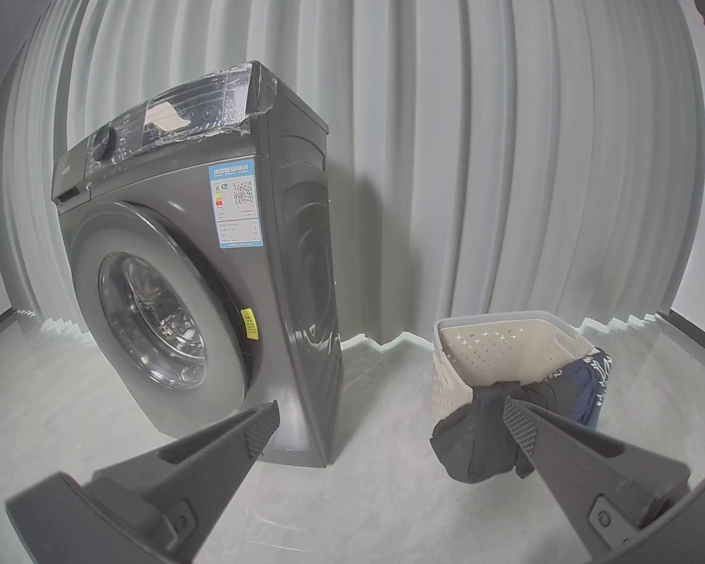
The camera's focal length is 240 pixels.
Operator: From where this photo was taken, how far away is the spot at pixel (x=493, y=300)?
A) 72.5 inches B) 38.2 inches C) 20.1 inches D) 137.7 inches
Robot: B
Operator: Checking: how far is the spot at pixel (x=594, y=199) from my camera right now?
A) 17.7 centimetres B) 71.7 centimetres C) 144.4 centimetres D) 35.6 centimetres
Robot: B
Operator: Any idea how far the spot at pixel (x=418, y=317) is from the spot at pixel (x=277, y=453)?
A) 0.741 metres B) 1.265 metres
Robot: A
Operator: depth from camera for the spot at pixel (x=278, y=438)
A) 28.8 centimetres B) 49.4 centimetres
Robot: B
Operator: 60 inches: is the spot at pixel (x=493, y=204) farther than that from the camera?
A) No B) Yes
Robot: A
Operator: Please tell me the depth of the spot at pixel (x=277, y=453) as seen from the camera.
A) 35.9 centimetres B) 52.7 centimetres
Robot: B
